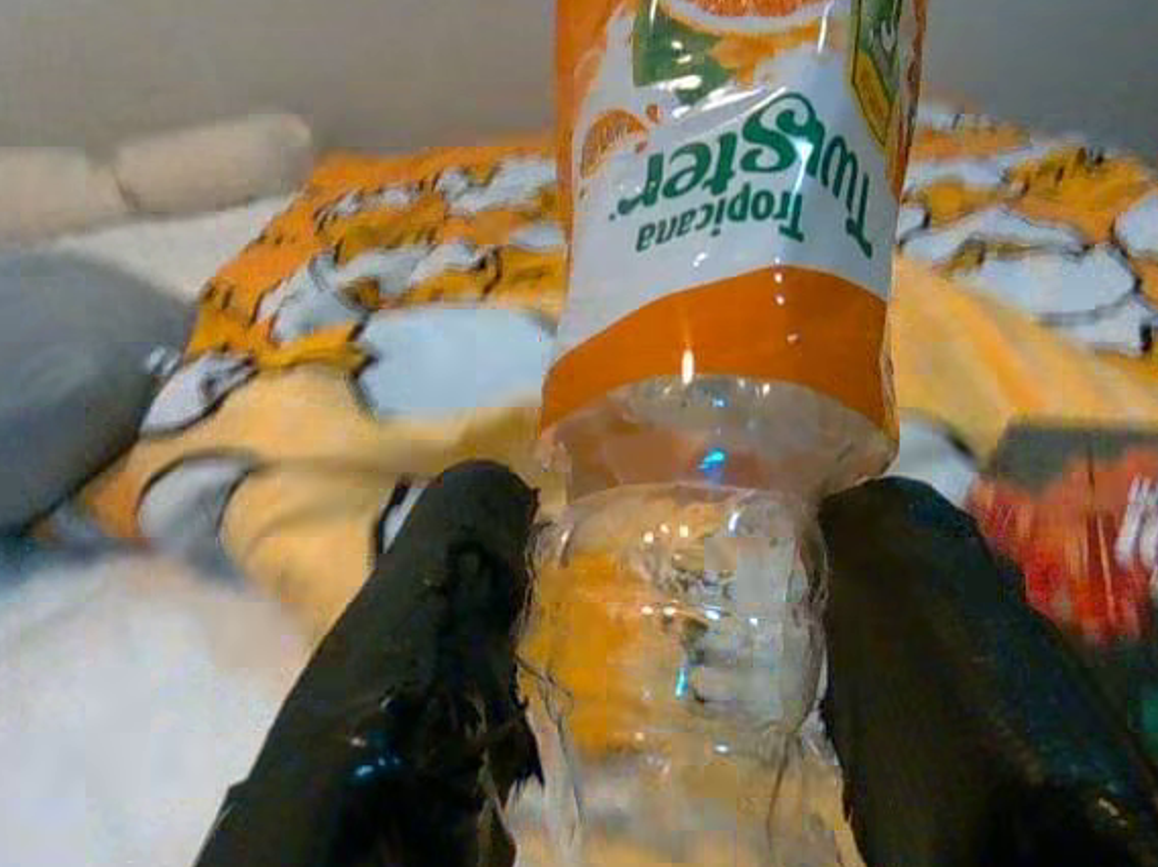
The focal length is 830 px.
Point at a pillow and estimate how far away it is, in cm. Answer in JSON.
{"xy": [66, 342], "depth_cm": 39.8}
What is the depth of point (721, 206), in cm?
9.4
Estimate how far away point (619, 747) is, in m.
0.086
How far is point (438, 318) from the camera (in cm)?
42.3
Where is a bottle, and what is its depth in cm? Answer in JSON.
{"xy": [735, 112], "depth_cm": 9.7}
